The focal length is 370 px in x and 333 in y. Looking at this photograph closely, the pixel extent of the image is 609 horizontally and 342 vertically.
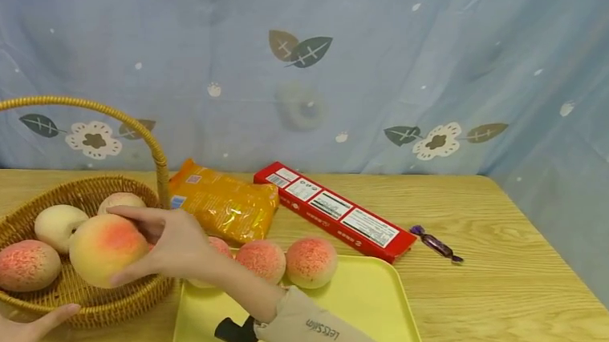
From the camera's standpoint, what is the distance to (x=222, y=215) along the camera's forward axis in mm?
566

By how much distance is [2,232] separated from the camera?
0.42m

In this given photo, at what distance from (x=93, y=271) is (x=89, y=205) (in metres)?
0.27

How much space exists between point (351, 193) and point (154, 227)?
421mm

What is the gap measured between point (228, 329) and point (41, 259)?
25.3 centimetres

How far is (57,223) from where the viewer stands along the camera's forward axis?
440mm

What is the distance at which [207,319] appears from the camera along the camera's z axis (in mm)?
443

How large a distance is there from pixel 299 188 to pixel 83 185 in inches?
13.76

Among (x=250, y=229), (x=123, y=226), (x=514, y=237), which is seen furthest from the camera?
(x=514, y=237)

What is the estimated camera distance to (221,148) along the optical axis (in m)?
0.67

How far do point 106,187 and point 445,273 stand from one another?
533 mm

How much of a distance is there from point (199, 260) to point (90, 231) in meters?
0.11

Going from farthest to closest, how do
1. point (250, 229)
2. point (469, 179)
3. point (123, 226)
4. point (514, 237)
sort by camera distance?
point (469, 179) > point (514, 237) > point (250, 229) > point (123, 226)

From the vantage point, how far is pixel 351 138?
0.70 meters

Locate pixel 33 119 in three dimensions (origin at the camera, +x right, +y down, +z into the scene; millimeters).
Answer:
(-441, -99, 549)

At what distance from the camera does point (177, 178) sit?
62.8cm

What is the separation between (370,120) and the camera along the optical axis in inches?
26.41

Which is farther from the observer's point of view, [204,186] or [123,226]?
[204,186]

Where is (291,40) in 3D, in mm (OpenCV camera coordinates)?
(-21, -198, 542)

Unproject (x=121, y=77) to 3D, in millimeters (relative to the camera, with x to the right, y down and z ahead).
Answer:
(-271, -157, 533)

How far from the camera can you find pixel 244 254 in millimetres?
479

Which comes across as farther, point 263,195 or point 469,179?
point 469,179

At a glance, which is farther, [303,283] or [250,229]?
[250,229]
